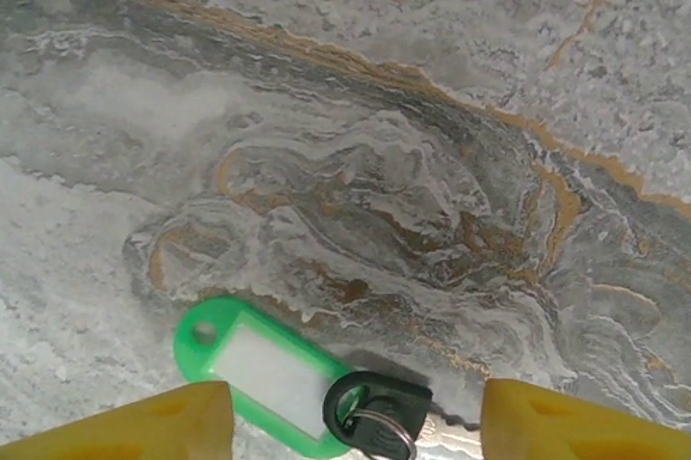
whats the distance to the key at pixel x=268, y=373 from the gripper fingers
[m]
0.037 meters

